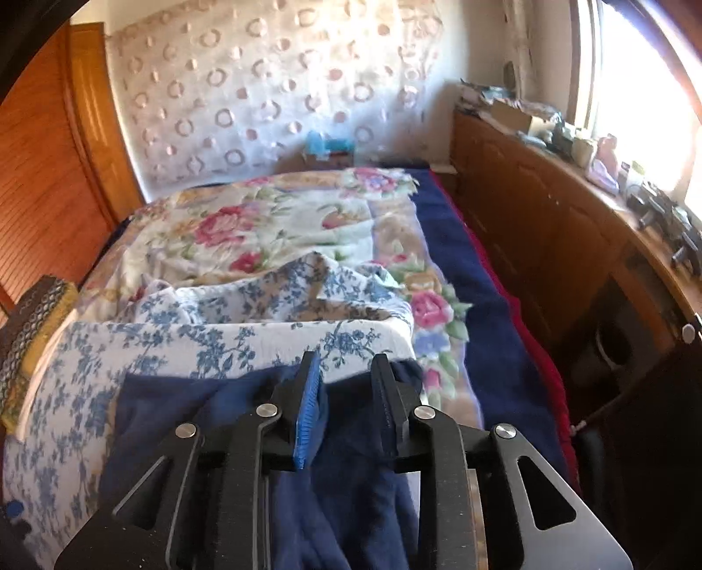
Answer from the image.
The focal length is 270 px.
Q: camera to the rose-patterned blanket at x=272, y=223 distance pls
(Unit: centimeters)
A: I'd estimate 91.7 centimeters.
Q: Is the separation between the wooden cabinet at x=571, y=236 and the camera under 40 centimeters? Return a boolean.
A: False
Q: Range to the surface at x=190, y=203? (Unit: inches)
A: The surface at x=190, y=203 sits about 42.3 inches away.
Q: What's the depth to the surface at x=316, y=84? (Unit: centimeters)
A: Its depth is about 137.0 centimeters.
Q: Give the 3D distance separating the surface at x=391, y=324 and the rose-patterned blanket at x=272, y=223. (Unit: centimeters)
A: 77.1 centimeters
